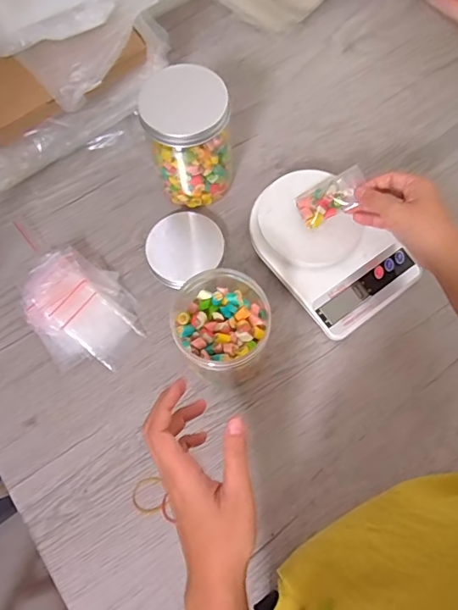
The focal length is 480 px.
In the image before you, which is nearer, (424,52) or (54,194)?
(54,194)

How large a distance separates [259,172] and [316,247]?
13.4 centimetres

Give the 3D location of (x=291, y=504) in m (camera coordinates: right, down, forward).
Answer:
(0.059, 0.189, 0.457)

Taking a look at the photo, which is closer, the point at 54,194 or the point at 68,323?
the point at 68,323

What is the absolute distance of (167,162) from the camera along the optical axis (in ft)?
1.632

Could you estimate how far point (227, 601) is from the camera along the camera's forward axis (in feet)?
1.023

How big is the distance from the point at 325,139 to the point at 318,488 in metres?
0.414

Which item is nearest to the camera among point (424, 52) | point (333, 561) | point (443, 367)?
point (333, 561)

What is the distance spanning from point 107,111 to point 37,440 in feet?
1.248

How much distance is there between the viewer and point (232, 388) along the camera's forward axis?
0.499m

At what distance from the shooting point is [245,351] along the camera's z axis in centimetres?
44.1

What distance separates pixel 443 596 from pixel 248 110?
562 mm

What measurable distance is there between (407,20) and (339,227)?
1.235 ft

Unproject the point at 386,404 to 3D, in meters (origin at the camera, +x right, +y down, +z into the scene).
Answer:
(0.158, 0.100, 0.487)

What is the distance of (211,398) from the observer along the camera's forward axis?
0.500 meters

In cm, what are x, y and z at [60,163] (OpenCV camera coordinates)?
(-21.1, -17.8, 60.7)

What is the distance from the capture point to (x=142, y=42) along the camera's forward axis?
55.5 cm

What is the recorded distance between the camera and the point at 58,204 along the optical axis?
1.941ft

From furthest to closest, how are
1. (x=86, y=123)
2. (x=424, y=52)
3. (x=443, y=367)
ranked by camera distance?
(x=424, y=52) → (x=86, y=123) → (x=443, y=367)

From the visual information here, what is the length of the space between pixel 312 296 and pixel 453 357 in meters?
0.155

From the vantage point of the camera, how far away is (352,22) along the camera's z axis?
2.245ft

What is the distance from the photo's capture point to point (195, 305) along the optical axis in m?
0.470

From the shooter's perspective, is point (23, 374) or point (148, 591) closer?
point (148, 591)
